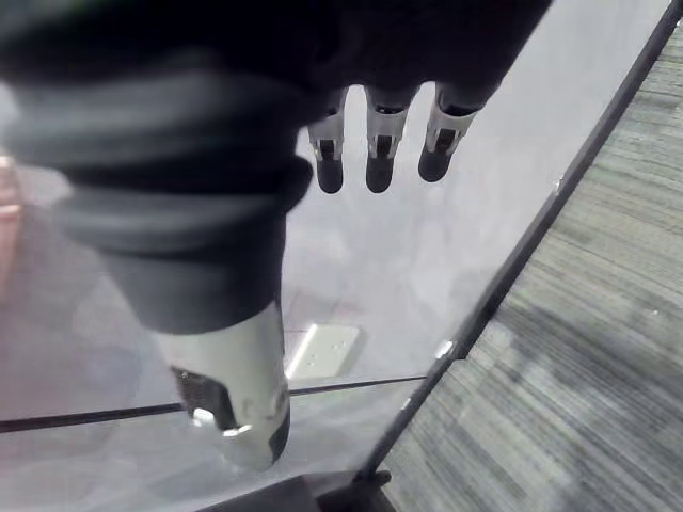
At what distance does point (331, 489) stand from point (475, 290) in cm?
49.6

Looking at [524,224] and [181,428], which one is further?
[524,224]

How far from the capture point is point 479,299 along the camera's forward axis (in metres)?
0.614

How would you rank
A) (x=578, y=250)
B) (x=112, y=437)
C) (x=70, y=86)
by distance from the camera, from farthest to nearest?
1. (x=578, y=250)
2. (x=112, y=437)
3. (x=70, y=86)

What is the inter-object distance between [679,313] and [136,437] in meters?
0.718

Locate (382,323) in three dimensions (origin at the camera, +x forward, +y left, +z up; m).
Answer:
(0.472, -0.073, -0.082)

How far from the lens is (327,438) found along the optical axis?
566 millimetres

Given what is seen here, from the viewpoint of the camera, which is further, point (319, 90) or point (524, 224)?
point (524, 224)

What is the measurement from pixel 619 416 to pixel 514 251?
0.970ft

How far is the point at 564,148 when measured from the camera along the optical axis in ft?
1.636

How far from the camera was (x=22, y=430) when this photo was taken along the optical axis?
0.831 feet

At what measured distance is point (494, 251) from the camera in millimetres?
547

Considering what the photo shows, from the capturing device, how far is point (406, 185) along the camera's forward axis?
353 millimetres

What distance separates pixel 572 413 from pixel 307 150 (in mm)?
589

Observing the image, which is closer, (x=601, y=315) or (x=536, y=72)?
(x=536, y=72)

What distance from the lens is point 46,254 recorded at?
206 mm

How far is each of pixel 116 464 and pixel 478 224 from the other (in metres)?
0.533

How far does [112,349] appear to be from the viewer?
26.3 cm

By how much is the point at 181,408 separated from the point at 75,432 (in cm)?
9.0

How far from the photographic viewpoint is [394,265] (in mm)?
415

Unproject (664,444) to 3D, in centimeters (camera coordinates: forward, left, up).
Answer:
(43.6, -46.7, -24.9)

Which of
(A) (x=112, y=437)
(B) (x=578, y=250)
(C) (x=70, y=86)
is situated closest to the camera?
(C) (x=70, y=86)

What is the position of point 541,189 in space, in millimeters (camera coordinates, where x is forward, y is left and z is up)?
(525, -341, 128)
